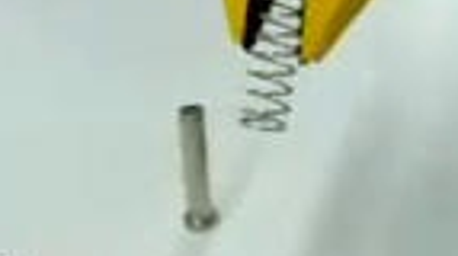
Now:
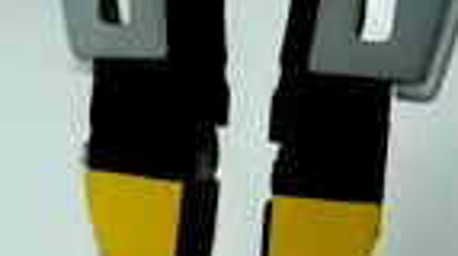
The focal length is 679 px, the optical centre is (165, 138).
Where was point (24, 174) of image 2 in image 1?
[105, 128]
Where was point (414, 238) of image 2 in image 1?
out of view
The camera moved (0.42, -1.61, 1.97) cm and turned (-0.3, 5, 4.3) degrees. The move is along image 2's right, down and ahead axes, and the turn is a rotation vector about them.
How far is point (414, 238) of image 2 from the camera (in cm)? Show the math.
Match in image 1: out of view, so can't triangulate
Depth by eye ≈ 28.6 cm
